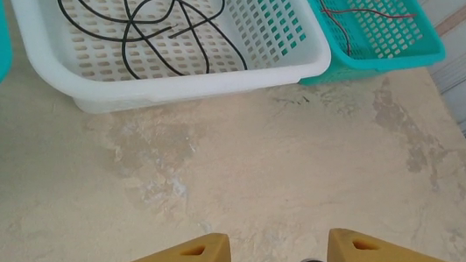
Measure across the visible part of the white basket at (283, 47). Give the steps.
Real span ≈ 26.2 cm
Edge pixels: (16, 12), (312, 12)
Span in pixels = 312 - 16 = 296 px
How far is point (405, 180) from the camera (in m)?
0.501
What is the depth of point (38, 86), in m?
0.292
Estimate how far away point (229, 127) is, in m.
0.379
